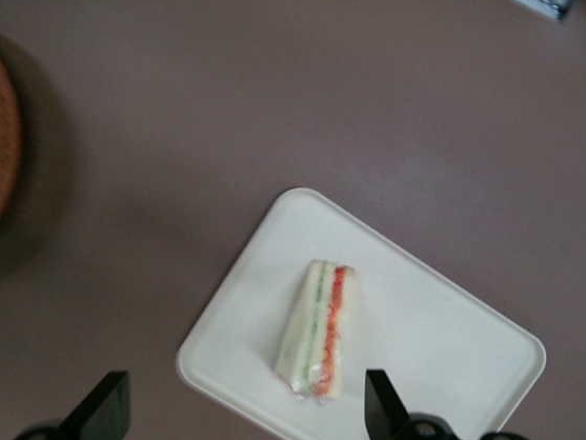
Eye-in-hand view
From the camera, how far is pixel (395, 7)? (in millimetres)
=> 440 millimetres
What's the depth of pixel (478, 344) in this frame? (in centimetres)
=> 47.7 centimetres
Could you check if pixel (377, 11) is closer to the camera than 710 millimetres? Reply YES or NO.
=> YES
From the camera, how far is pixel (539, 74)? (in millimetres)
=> 448 millimetres
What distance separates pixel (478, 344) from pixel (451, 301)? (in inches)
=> 2.5 inches
